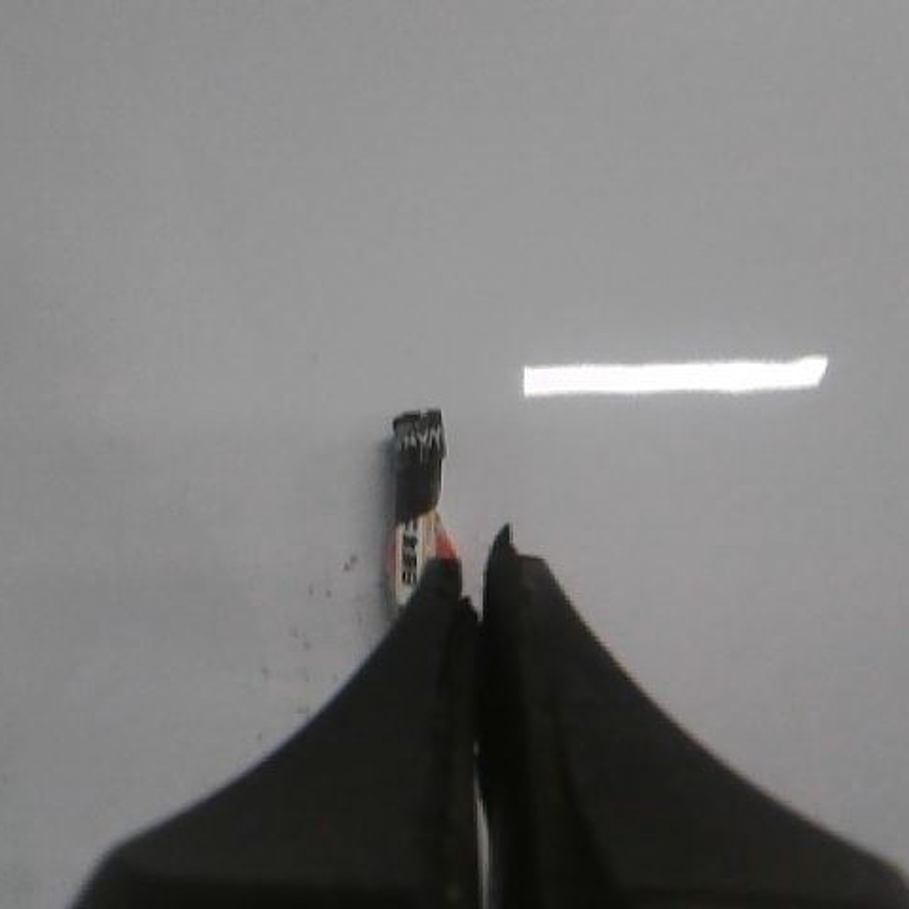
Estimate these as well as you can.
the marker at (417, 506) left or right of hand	left
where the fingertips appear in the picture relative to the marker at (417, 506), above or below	below
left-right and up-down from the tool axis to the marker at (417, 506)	left 0.025 m, down 0.092 m
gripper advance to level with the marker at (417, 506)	0.239 m
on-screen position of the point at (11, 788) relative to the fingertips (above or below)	below
